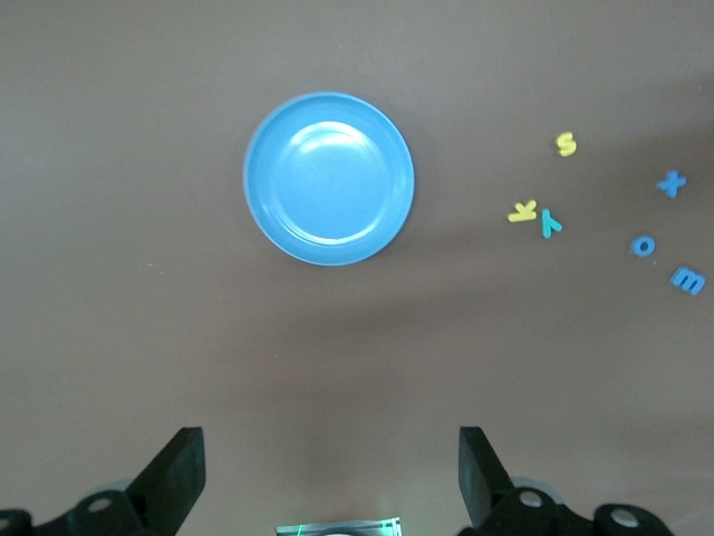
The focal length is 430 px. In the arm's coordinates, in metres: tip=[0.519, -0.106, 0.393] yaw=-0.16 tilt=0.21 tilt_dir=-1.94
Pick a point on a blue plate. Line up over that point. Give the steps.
Blue plate: at (328, 172)
Spot straight below the gripper: (364, 234)
Error right in the image ~ -0.042 m
Error up in the image ~ 0.074 m
Image right, in the arm's axes = (cos(yaw), sin(yaw)) = (cos(-0.16), sin(-0.16)) = (0.987, -0.159)
Image up, in the arm's axes = (-sin(yaw), cos(yaw)) = (0.159, 0.987)
Move = error right * image right + error up * image up = -0.042 * (0.987, -0.159) + 0.074 * (0.159, 0.987) = (-0.030, 0.080) m
Target = tip + move = (0.519, -0.106) + (-0.030, 0.080) = (0.489, -0.026) m
Distance to move = sqrt((-0.030)**2 + 0.080**2) = 0.085 m
Lined up before the move (within 0.02 m)? 0.085 >= 0.02, so no
